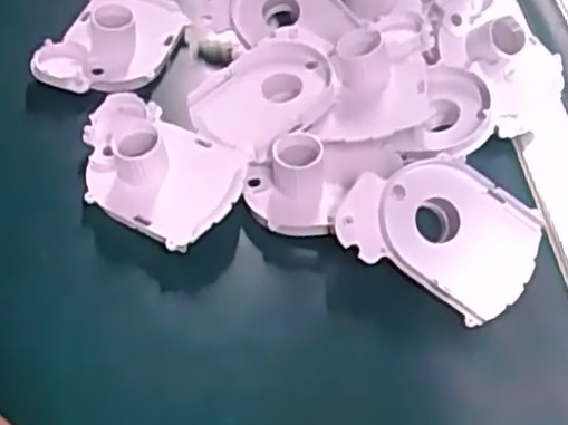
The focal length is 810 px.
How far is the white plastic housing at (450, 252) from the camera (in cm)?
42.2
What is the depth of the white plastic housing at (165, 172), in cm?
44.5
